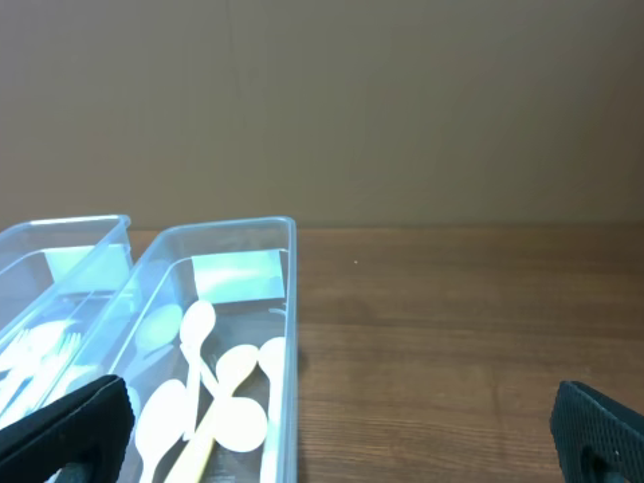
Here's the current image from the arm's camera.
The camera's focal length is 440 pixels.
Which sits in front relative to the camera, pixel column 517, row 42 or pixel column 136, row 89? For pixel column 517, row 42 versus pixel column 136, row 89, closer to the camera is pixel column 517, row 42.
Which sits in front relative to the camera, pixel column 585, row 281 or pixel column 420, row 197? For pixel column 585, row 281 versus pixel column 420, row 197, closer to the camera is pixel column 585, row 281.
Which sits in front relative to the camera, pixel column 314, row 417 or pixel column 443, row 32? For pixel column 314, row 417 versus pixel column 443, row 32, closer to the camera is pixel column 314, row 417.
What depth does the camera see pixel column 353, row 242 at? A rough figure will do. Measured from the camera, pixel column 353, row 242 is 59 cm away.
Estimate the real-world distance between pixel column 517, row 42 and pixel column 420, row 197. A rough figure will do. Pixel column 517, row 42 and pixel column 420, row 197 are 22 cm apart.
Distance between pixel column 314, row 417 and pixel column 353, row 242 please
A rough figure will do. Pixel column 314, row 417 and pixel column 353, row 242 sit about 30 cm from each other.
